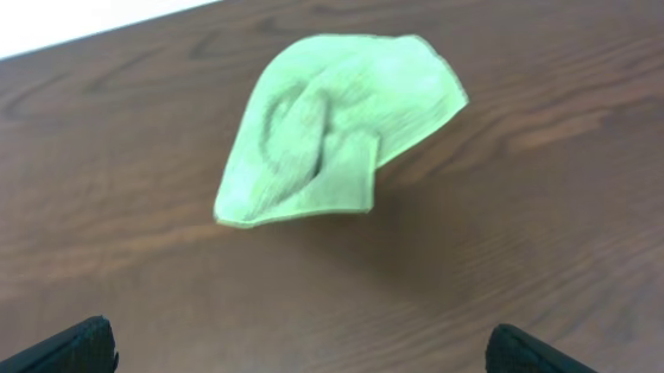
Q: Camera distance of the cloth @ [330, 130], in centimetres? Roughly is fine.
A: 38
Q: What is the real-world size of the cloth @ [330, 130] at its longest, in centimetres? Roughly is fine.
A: 27
